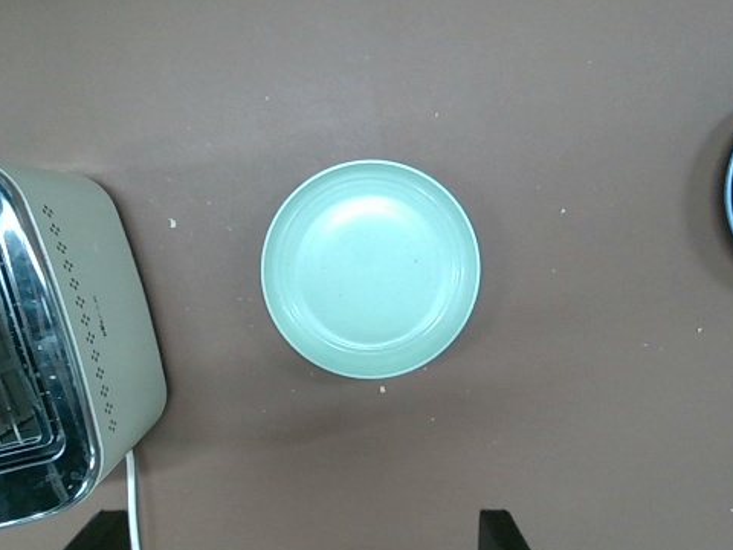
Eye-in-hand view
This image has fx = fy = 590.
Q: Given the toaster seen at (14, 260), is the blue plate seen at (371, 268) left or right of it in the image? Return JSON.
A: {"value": "right"}
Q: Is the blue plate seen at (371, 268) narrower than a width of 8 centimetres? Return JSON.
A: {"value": false}
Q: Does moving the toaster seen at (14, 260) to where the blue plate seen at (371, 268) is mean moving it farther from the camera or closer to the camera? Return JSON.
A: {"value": "farther"}
